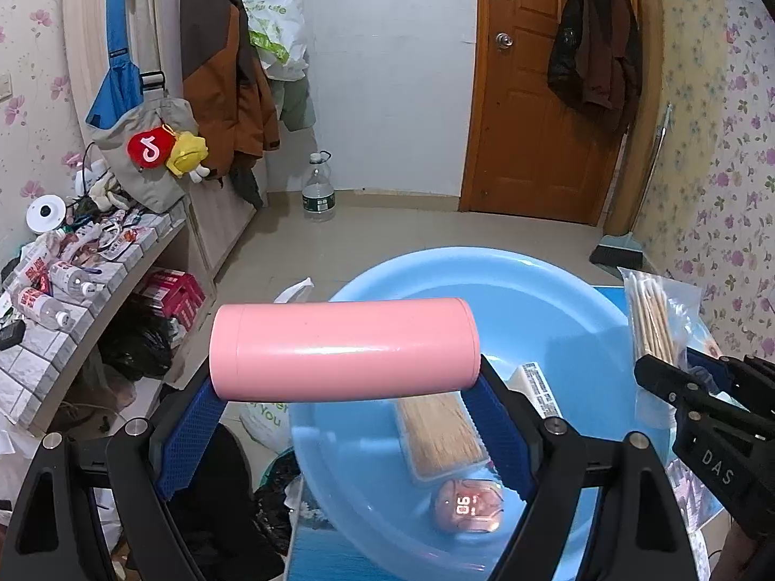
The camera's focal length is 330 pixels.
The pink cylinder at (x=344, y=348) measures 0.03 meters across.
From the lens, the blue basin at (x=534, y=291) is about 0.25 meters away.
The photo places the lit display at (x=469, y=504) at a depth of 0.16 meters.
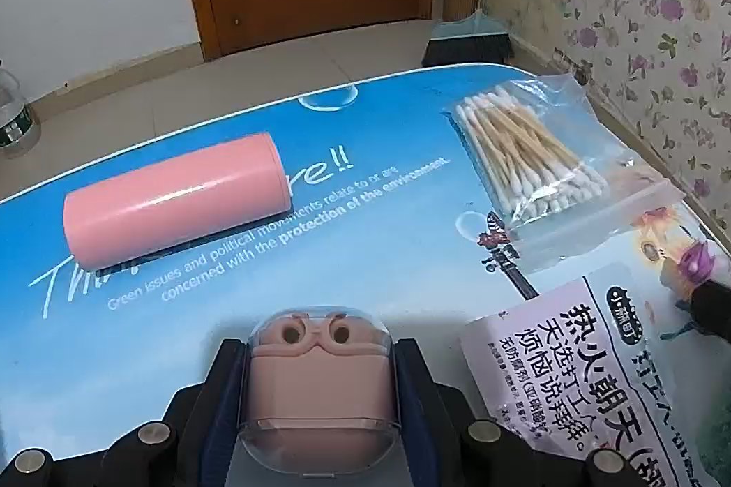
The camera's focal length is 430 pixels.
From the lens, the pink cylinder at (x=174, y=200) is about 0.15 meters away.
